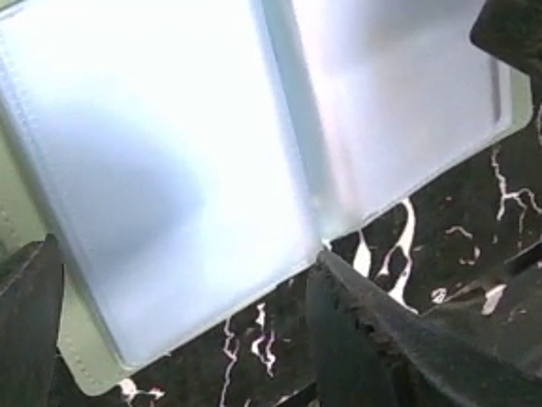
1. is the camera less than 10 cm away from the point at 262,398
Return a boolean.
false
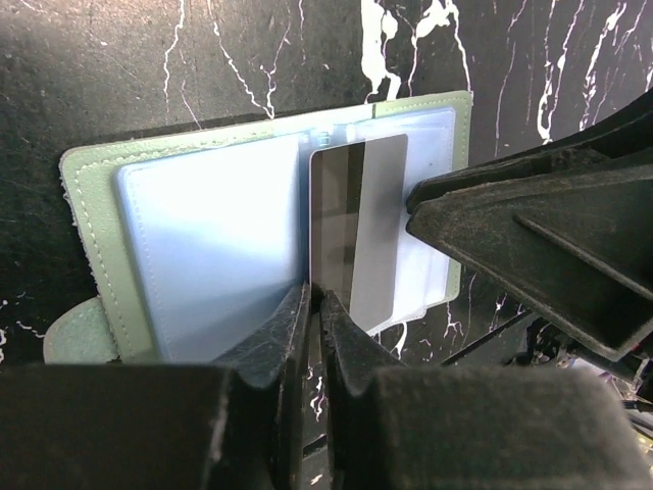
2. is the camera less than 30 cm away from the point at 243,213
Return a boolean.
true
